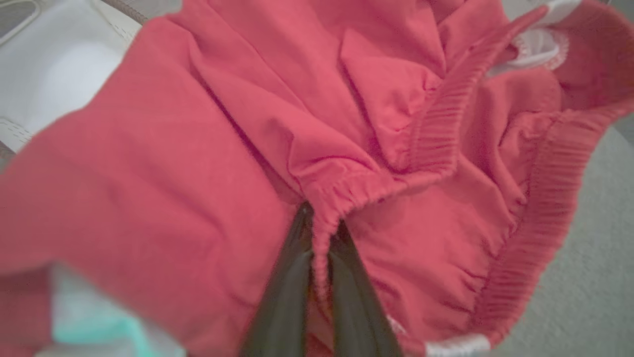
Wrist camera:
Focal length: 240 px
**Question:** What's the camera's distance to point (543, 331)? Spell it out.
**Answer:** ten centimetres

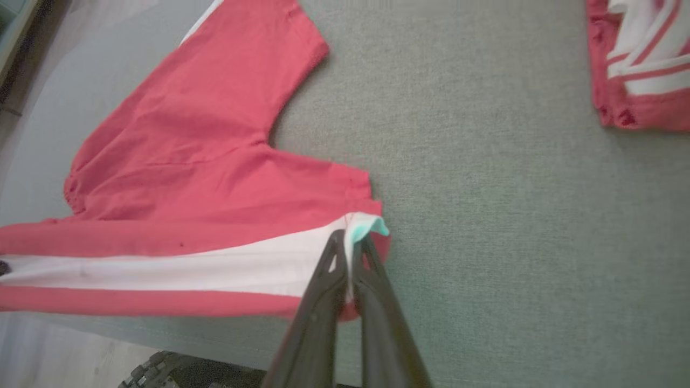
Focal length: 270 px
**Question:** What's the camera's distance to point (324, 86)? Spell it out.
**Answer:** twenty-three centimetres

